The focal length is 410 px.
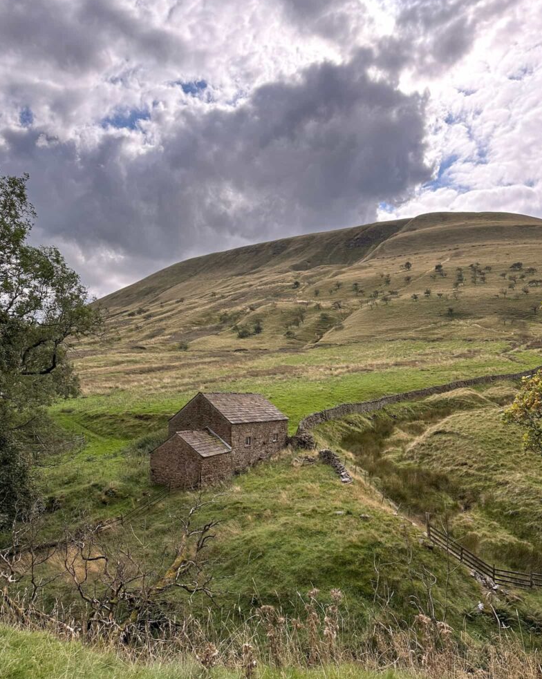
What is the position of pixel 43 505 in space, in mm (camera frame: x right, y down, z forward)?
(-12563, 9223, 22737)

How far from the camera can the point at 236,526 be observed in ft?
64.3

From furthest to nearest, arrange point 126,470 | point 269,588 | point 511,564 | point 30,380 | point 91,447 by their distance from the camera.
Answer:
point 91,447, point 126,470, point 30,380, point 511,564, point 269,588

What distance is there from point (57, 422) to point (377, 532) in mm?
38435

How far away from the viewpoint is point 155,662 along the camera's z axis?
263 inches

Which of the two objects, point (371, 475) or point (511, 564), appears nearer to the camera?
point (511, 564)

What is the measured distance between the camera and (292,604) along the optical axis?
1366 cm

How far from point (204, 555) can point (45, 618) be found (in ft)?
26.8

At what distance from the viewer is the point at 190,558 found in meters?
17.4

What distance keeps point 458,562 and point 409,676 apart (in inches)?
493

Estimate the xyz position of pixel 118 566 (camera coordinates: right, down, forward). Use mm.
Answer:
(-3586, 5366, 9690)

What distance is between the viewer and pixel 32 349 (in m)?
23.0

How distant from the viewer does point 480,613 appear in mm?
13894

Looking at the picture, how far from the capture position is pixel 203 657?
600cm

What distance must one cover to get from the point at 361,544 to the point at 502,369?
54.2 m

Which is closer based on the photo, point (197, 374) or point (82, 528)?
point (82, 528)

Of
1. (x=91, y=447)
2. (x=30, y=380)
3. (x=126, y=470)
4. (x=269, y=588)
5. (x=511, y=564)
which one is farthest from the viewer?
(x=91, y=447)

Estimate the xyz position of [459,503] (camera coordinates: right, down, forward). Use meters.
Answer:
(11.56, 10.09, 25.37)

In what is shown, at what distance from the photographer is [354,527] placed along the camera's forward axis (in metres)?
17.9

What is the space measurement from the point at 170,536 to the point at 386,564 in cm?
1029

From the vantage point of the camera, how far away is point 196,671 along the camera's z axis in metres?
6.07

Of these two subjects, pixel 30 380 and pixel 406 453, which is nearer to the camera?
pixel 30 380

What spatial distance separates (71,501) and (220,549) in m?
12.6
